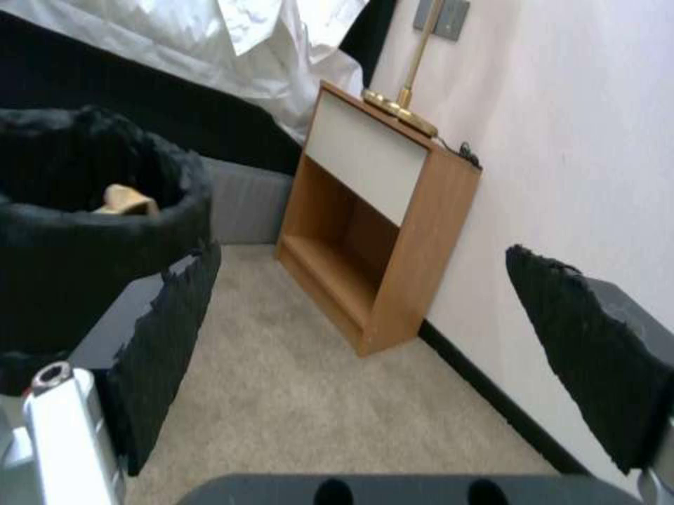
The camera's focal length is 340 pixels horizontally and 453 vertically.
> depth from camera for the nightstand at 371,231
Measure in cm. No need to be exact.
Looks like 123 centimeters.
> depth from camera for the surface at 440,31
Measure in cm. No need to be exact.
Looks like 111 centimeters.
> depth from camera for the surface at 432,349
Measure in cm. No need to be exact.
Looks like 108 centimeters.
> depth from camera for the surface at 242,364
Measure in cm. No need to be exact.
Looks like 68 centimeters.
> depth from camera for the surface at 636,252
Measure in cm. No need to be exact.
Looks like 77 centimeters.
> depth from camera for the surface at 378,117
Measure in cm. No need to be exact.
Looks like 84 centimeters.
